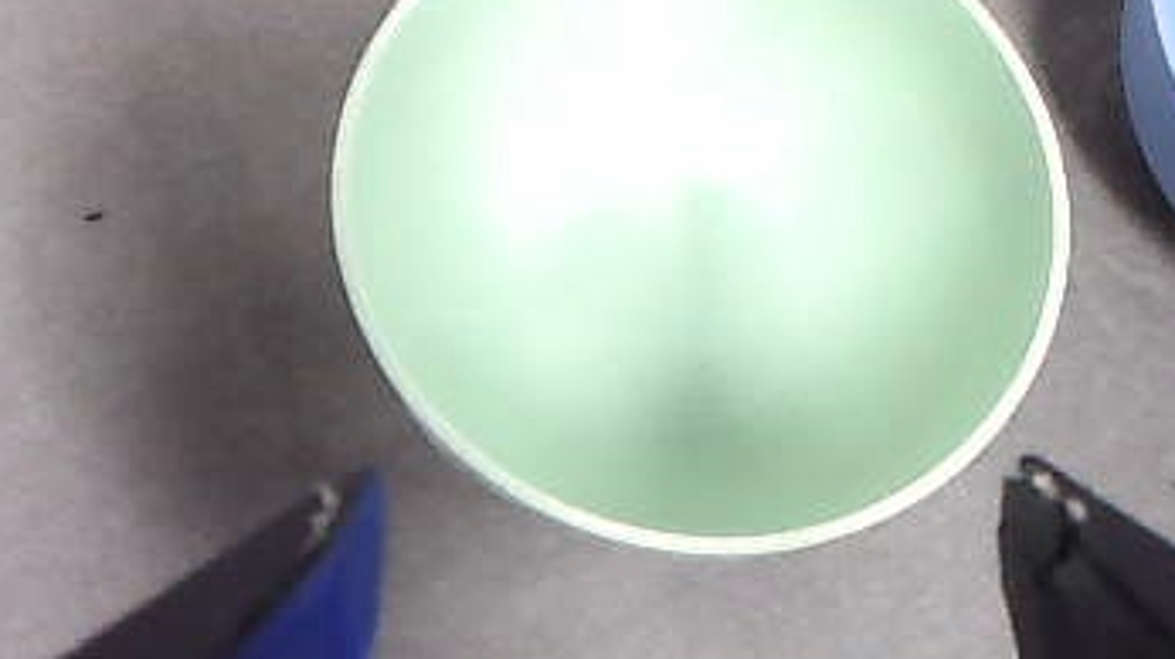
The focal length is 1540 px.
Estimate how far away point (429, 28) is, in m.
0.329
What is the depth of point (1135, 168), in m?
0.413
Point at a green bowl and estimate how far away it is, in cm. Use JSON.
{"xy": [697, 174], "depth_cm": 39.0}
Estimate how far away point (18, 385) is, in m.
0.358
